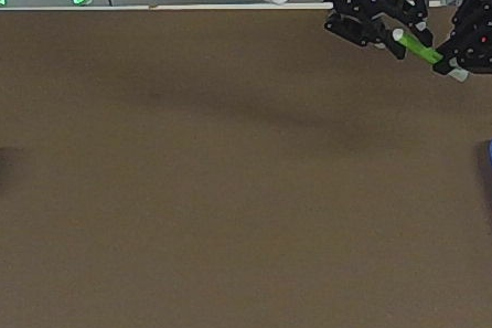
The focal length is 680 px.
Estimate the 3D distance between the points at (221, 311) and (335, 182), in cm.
26.7
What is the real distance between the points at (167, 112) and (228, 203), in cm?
19.8
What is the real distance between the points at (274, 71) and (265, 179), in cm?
21.7
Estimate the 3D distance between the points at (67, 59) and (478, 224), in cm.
72.1
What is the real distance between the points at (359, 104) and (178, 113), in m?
0.30
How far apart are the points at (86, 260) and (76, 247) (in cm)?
2.5
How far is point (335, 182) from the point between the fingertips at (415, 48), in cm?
27.2
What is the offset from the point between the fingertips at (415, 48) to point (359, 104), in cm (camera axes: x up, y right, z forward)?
-5.6, -2.3, 27.6
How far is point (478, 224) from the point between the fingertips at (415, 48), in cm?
31.1
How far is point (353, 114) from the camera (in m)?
1.10
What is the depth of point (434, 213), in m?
1.00
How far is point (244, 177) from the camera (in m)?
1.04
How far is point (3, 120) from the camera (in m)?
1.08
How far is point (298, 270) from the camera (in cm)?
94.6
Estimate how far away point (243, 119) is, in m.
1.10
